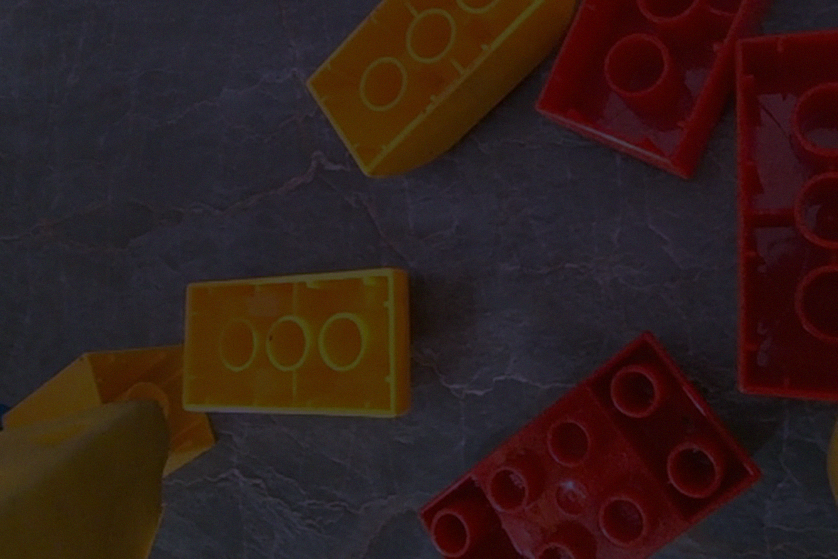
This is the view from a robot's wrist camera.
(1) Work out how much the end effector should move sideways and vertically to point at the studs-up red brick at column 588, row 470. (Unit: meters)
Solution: right by 0.017 and down by 0.030
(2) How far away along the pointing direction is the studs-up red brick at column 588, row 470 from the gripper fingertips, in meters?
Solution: 0.019
